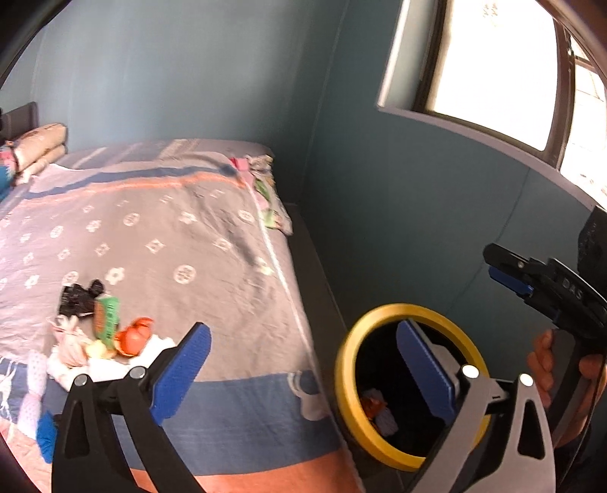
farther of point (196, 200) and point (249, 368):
point (196, 200)
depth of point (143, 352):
0.249 m
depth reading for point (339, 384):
0.240 m
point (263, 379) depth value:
0.280 m
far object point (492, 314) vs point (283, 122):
point (283, 122)
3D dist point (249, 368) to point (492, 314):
0.465 m
